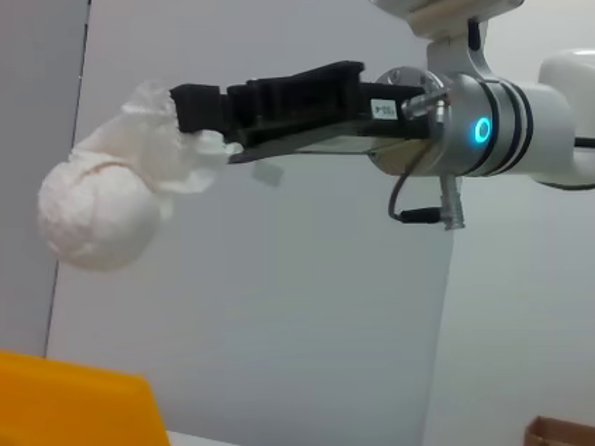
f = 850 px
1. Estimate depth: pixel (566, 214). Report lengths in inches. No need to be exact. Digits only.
117
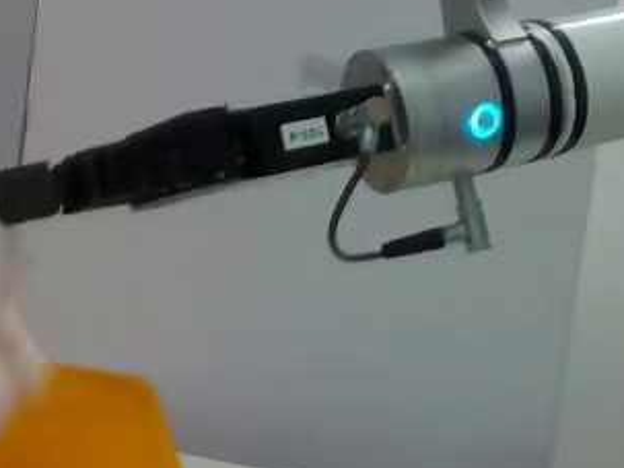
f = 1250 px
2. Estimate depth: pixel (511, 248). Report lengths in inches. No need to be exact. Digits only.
35
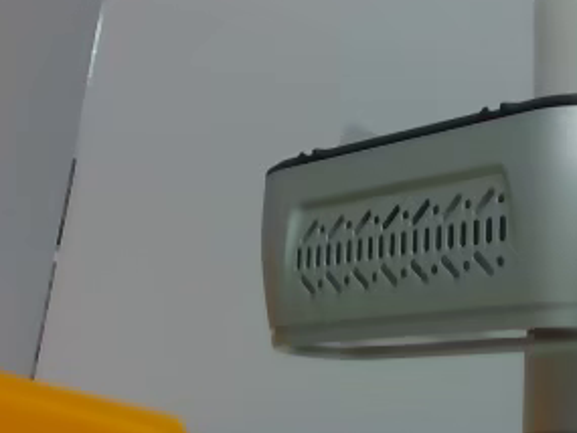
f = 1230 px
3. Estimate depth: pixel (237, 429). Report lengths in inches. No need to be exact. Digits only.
35
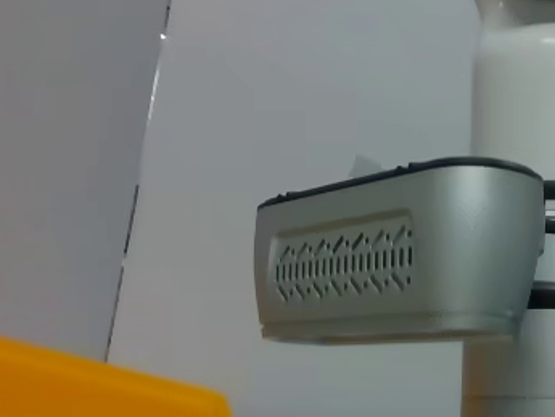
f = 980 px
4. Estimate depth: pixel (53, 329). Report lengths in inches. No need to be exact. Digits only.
31
